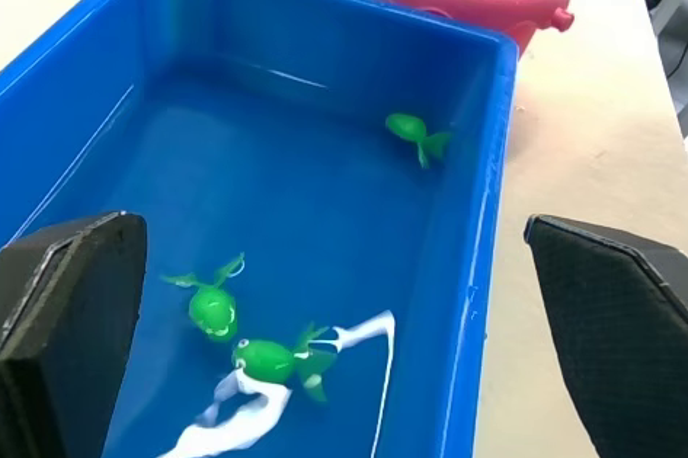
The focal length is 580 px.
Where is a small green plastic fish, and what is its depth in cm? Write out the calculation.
Position in the image: (405, 127)
Opposite edges: (403, 113), (443, 158)
Size in pixels = sqrt((443 - 403)^2 + (158 - 113)^2) = 60 px
True size: about 3.0 cm
Distance from the camera = focal length * true size / size in pixels = 580 * 3.0 / 60 = 29.0 cm
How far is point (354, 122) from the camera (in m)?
0.30
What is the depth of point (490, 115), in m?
0.23
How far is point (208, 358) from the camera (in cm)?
20.1
